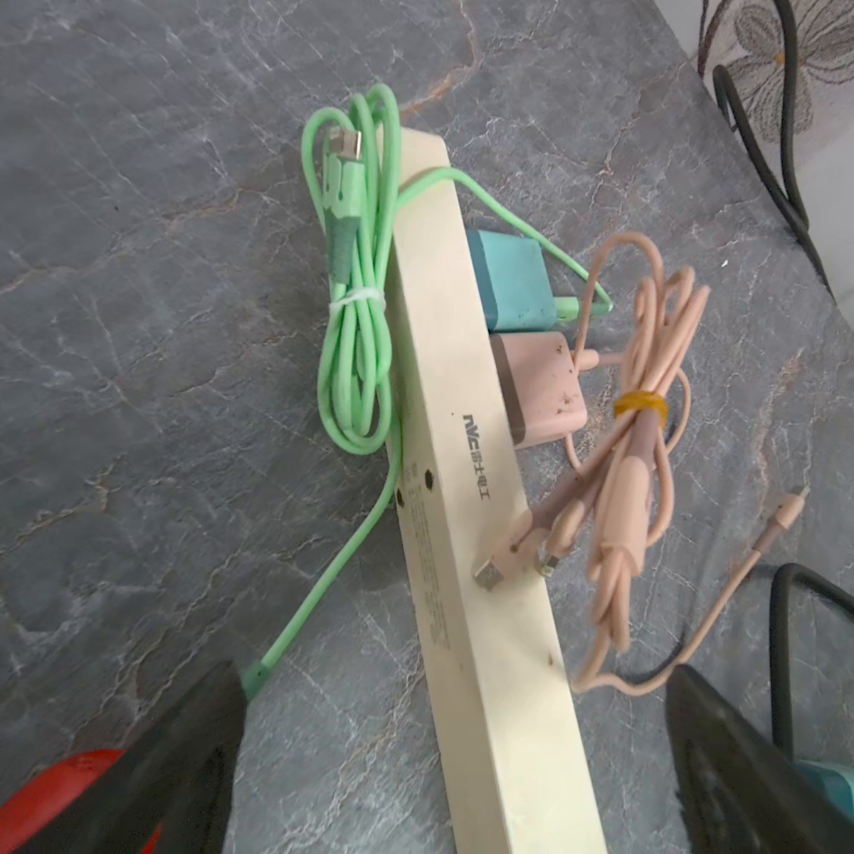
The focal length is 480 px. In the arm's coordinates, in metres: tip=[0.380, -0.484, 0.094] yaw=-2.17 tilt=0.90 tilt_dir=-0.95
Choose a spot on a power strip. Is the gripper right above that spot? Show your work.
Power strip: at (457, 413)
Where the gripper would land: (366, 659)
Offset right in the picture: about 0.010 m
Offset up in the picture: about 0.066 m
Picture right, in the arm's axes = (cos(yaw), sin(yaw)) = (cos(-2.17), sin(-2.17)) = (-0.564, -0.826)
Picture up, in the arm's axes = (-sin(yaw), cos(yaw)) = (0.826, -0.564)
Move = offset right * picture right + offset up * picture up = 0.010 * (-0.564, -0.826) + 0.066 * (0.826, -0.564) = (0.049, -0.045) m
Goal = tip + move = (0.380, -0.484) + (0.049, -0.045) = (0.429, -0.529) m
Length of the move = sqrt(0.049^2 + (-0.045)^2) = 0.067 m
Lined up (within 0.02 m)? 0.067 >= 0.02, so no
